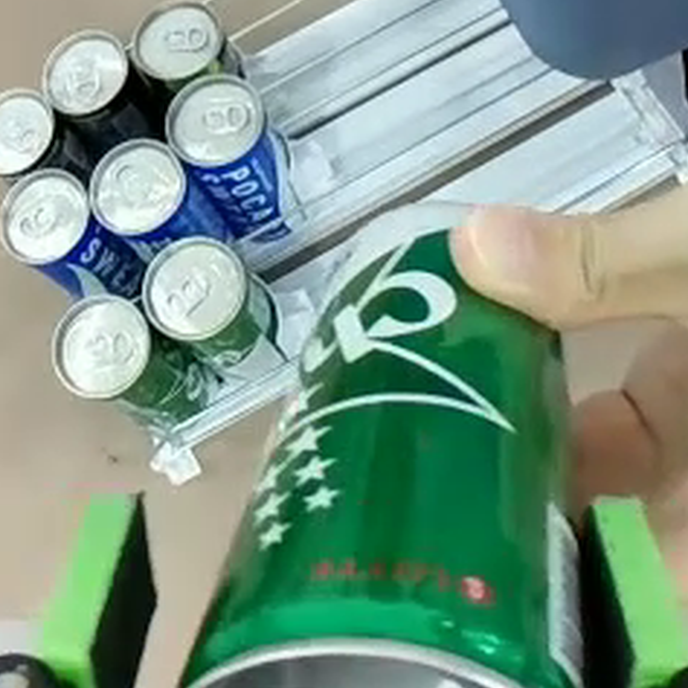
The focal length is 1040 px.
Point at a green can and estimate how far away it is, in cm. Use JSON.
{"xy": [407, 535], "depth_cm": 11.0}
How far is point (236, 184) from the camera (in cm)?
54.8
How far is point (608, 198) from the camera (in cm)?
62.4
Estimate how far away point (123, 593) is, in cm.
12.6
